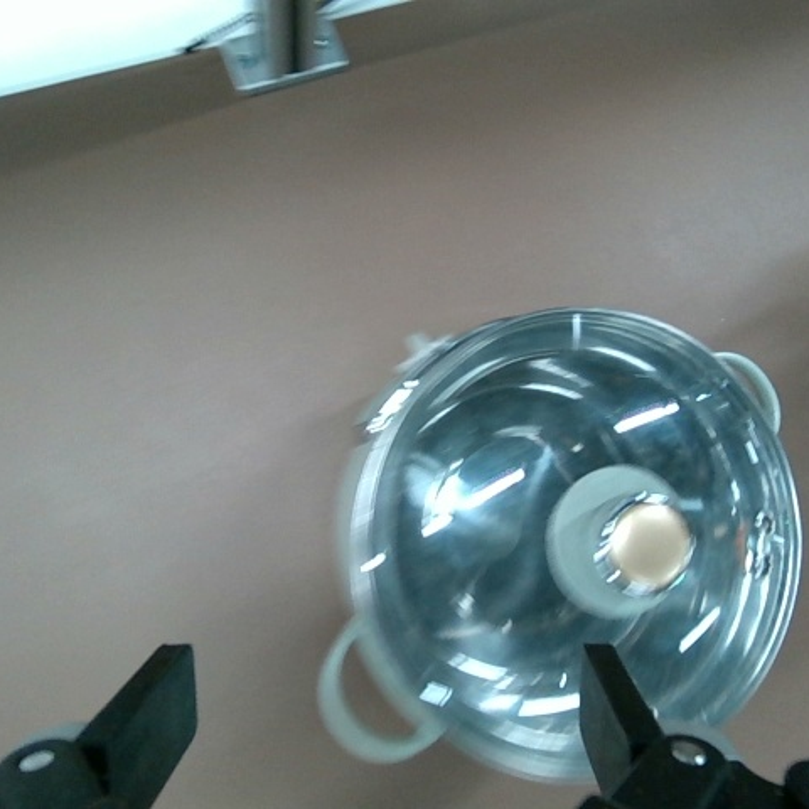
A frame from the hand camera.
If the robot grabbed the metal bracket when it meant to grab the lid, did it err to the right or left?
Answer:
left
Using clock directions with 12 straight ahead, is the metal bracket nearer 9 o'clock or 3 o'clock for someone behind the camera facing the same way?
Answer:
9 o'clock
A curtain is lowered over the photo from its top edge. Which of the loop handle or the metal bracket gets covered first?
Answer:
the metal bracket
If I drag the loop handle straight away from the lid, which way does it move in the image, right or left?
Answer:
left
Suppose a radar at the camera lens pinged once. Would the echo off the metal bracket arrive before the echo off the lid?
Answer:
no
